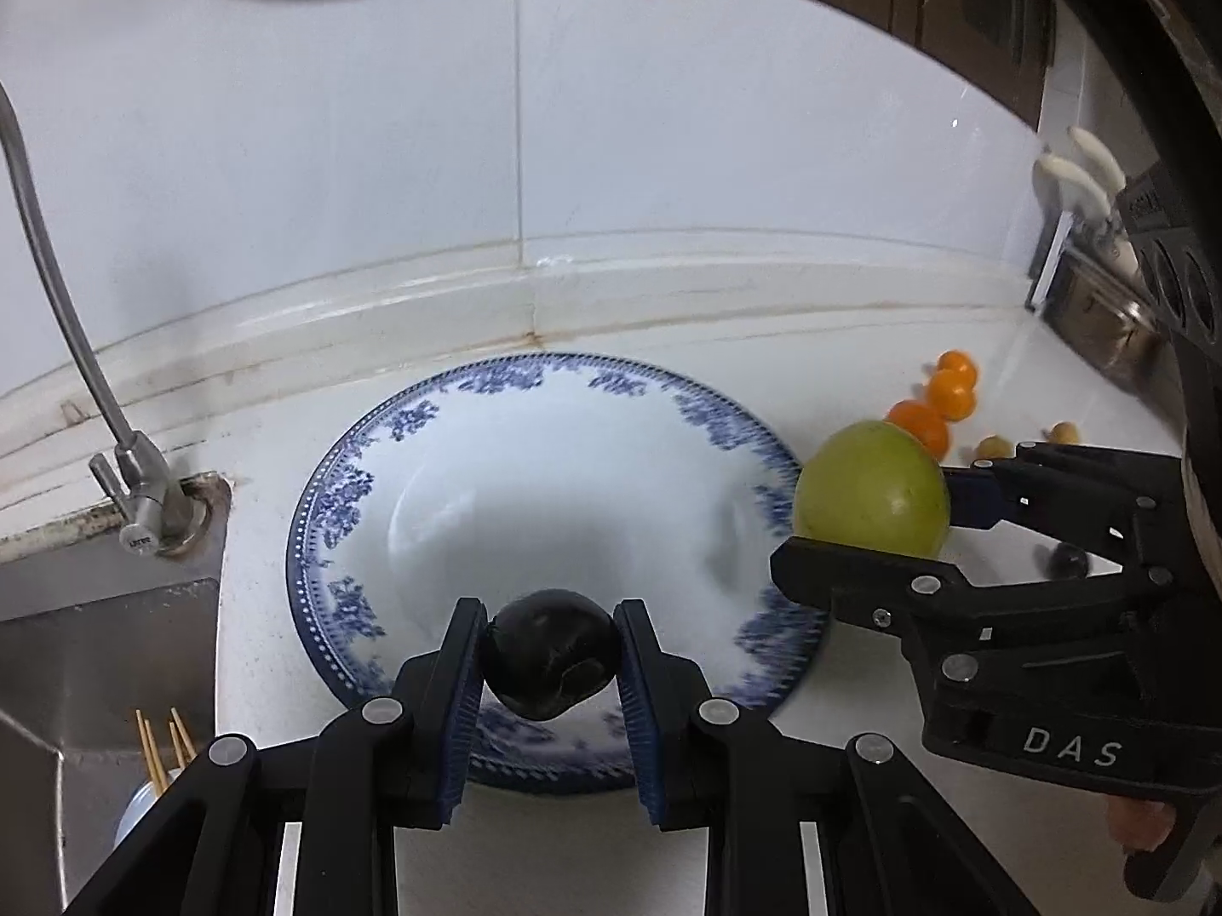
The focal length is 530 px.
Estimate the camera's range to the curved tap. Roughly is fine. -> 19 centimeters
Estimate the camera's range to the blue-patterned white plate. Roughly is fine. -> 25 centimeters
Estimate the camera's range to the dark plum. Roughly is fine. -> 10 centimeters
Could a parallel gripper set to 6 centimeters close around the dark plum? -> Yes
